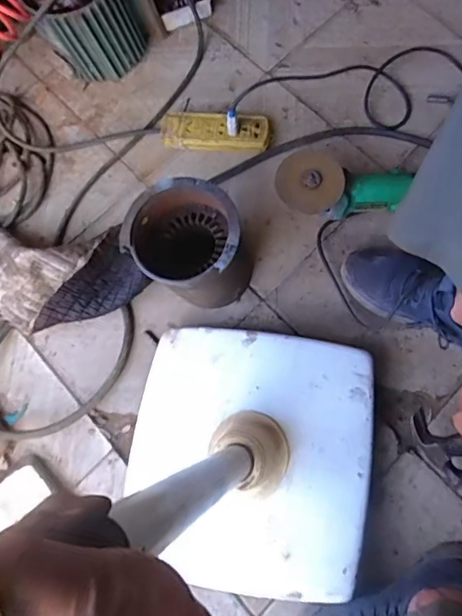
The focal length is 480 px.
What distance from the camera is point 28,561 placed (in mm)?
197

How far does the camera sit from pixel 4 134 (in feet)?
2.825

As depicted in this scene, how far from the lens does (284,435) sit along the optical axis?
661 millimetres

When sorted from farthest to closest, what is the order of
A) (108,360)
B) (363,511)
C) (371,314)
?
(108,360), (371,314), (363,511)

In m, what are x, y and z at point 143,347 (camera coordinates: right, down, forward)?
(-0.129, 0.054, 0.788)

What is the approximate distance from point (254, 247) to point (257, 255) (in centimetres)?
1.4

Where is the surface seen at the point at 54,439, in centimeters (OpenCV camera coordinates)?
(-25.6, 18.9, 79.8)

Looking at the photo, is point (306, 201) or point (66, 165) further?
point (66, 165)

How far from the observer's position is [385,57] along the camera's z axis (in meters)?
0.795

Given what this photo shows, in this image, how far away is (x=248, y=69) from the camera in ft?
2.798

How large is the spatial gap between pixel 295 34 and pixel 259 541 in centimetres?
84.5

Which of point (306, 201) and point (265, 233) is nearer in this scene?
point (306, 201)

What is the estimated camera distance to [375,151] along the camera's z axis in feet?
2.555

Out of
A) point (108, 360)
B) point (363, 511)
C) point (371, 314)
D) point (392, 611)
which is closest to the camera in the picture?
point (392, 611)

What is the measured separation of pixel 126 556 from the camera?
0.735 feet

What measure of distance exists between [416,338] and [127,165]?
1.874 feet

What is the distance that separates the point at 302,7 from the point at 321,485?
2.760 feet

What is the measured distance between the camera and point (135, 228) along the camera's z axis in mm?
623

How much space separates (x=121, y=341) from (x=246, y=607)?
40.8 centimetres

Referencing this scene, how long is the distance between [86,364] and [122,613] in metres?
0.624

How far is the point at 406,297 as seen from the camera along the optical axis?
2.118ft

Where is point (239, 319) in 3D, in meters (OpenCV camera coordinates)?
(0.020, 0.012, 0.768)

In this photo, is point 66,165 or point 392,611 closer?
point 392,611
